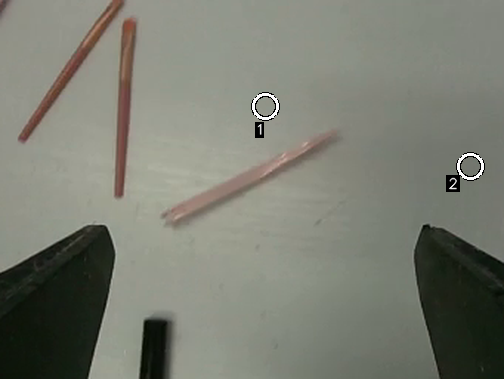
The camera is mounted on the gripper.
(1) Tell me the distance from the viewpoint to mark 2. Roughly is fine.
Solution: 0.32 meters
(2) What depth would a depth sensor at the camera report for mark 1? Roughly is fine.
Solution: 0.33 meters
